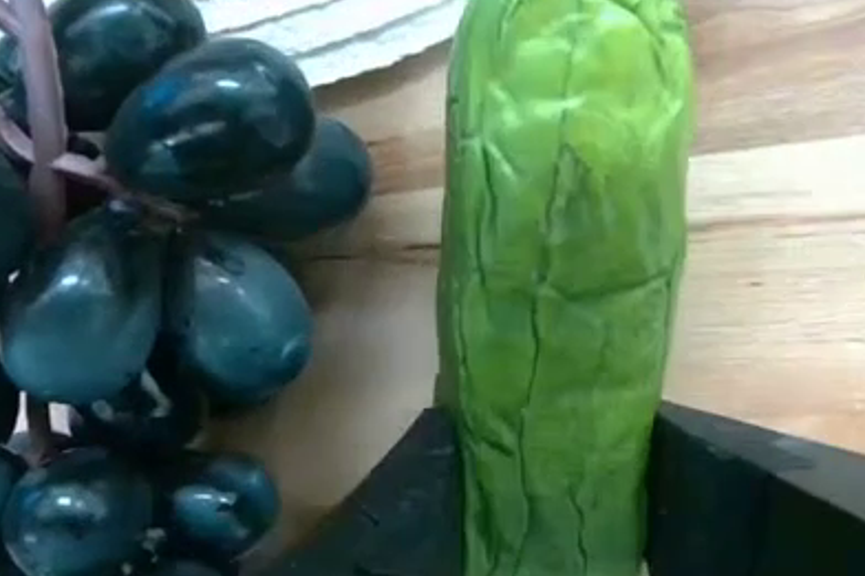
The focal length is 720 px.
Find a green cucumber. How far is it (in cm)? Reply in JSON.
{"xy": [570, 67], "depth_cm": 7.7}
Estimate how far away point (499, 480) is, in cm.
9.1
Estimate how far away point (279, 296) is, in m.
0.093
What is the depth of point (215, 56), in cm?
8.1
